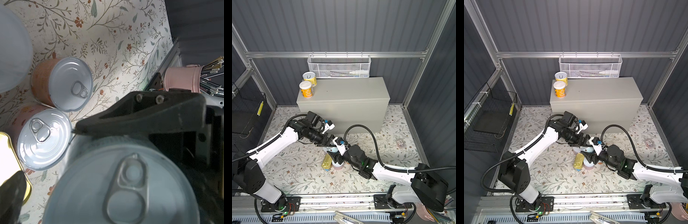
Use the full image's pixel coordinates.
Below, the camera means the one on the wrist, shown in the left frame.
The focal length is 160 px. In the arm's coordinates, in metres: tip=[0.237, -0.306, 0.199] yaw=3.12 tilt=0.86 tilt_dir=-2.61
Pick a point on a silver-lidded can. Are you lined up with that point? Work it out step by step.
Silver-lidded can: pixel (121, 191)
Spot straight below the gripper: (101, 180)
Offset right in the image ≈ -0.007 m, after correcting for the viewing angle (in raw pixels, the point is right of the landing spot)
Offset up in the image ≈ 0.007 m, after correcting for the viewing angle (in raw pixels, the point is below the landing spot)
Image right, in the arm's axes = (cos(yaw), sin(yaw)) = (cos(3.12), sin(3.12)) = (-1.000, 0.022)
Image up, in the arm's axes = (-sin(yaw), cos(yaw)) = (-0.022, -1.000)
Move = offset right * image right + offset up * image up = -0.007 * (-1.000, 0.022) + 0.007 * (-0.022, -1.000) = (0.007, -0.007) m
New position = tip + move = (0.237, -0.306) + (0.007, -0.007) = (0.244, -0.313) m
Length of the move = sqrt(0.007^2 + (-0.007)^2) = 0.010 m
Lined up (within 0.02 m)? 0.010 < 0.02, so yes
